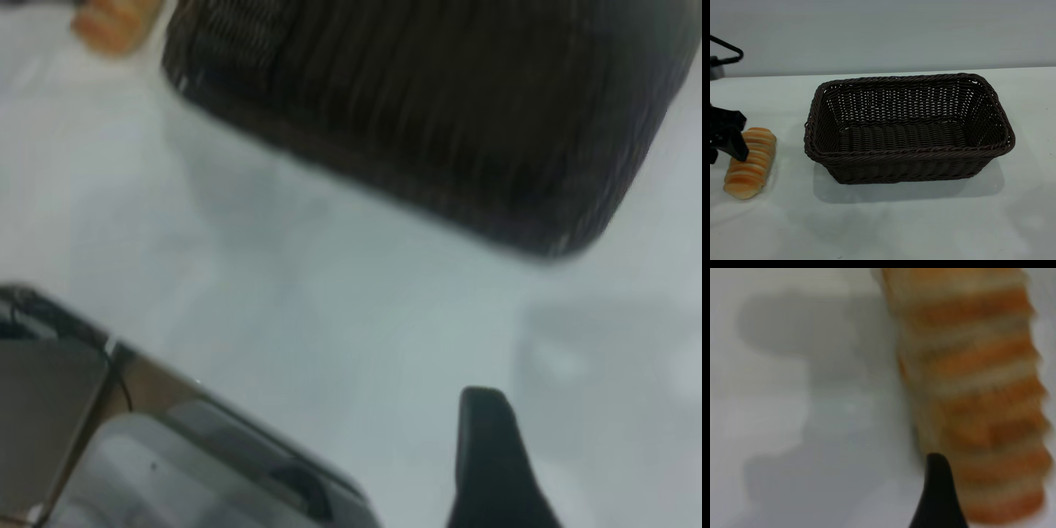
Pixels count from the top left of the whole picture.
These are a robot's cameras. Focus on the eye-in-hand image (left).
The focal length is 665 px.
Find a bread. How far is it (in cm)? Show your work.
Position in the image: (109, 22)
Edges: (71, 28), (151, 28)
Span in pixels = 151 − 71 = 80 px
Physical span ≈ 6.4 cm
Distance from the camera = focal length × physical span / span in pixels = 665 × 6.4 / 80 = 53.2 cm
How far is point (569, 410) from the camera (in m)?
0.462
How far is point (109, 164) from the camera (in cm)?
56.6
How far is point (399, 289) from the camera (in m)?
0.498
